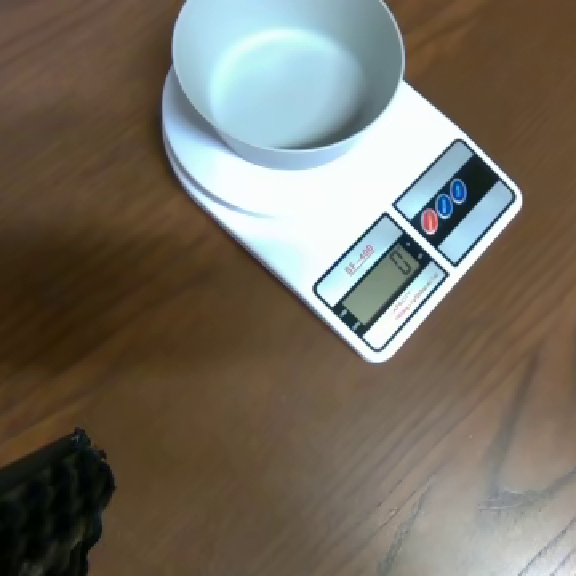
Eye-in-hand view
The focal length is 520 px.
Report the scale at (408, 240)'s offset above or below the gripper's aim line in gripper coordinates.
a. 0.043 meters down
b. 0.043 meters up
a

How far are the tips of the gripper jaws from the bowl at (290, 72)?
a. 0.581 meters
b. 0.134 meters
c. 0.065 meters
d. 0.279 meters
d

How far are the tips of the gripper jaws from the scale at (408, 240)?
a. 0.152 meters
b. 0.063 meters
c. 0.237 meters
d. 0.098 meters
c

